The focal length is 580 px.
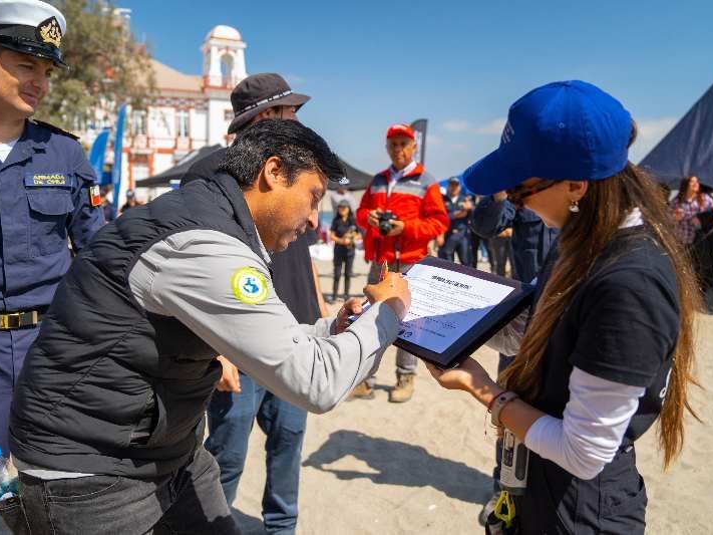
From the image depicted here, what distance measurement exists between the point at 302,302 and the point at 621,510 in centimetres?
188

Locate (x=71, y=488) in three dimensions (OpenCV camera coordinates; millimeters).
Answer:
(-801, 621, 1660)

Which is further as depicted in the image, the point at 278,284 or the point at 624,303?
the point at 278,284

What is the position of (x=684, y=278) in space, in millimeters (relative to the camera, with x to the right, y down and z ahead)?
(832, 28, 1465)

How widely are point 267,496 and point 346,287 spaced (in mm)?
8083

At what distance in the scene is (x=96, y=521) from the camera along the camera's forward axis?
1.70 metres

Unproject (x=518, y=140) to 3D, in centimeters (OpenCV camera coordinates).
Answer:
(41, -32, 146)

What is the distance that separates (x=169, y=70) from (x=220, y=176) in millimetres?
61651

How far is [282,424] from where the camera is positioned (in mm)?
2985

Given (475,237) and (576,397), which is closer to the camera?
(576,397)

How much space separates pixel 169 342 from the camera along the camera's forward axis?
1612 millimetres

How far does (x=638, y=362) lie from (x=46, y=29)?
2.76 meters

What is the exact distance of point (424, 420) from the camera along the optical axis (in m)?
5.08

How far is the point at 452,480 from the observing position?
4042mm

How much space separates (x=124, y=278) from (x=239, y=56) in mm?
54317

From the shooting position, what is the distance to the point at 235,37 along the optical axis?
168ft

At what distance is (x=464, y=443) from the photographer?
182 inches

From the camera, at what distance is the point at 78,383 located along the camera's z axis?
1.60 m

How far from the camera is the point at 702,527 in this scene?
341cm

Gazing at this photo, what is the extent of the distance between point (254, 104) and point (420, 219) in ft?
8.49

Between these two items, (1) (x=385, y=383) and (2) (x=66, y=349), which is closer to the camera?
(2) (x=66, y=349)

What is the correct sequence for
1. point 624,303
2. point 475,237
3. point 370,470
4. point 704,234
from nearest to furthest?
point 624,303 < point 370,470 < point 704,234 < point 475,237

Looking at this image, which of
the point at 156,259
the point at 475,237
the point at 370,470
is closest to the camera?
the point at 156,259
